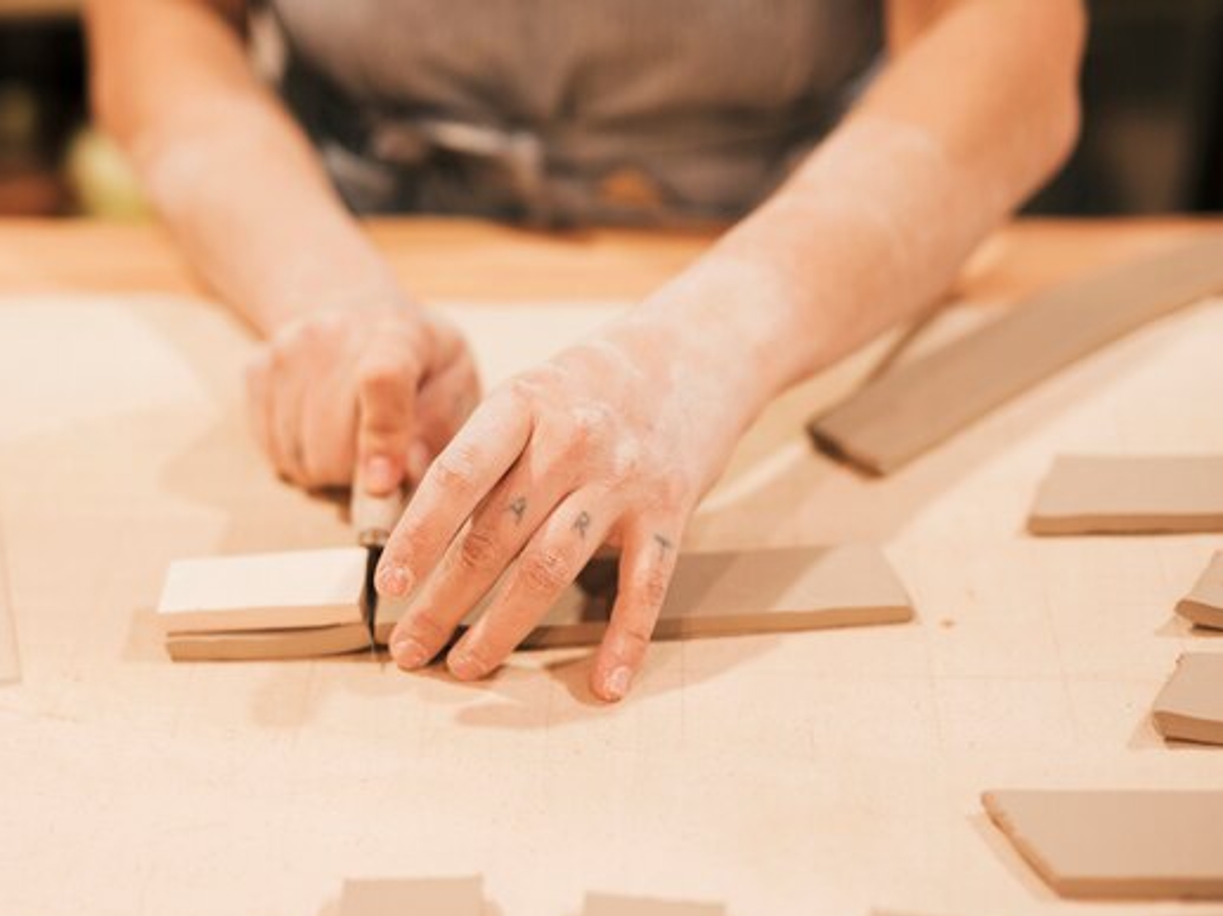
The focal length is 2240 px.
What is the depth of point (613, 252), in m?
1.173
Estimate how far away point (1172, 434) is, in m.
0.991
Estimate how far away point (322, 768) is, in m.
0.838
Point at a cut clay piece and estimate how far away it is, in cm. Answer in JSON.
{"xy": [594, 595], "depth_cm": 90.7}
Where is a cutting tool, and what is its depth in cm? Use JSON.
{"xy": [374, 540], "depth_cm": 91.0}
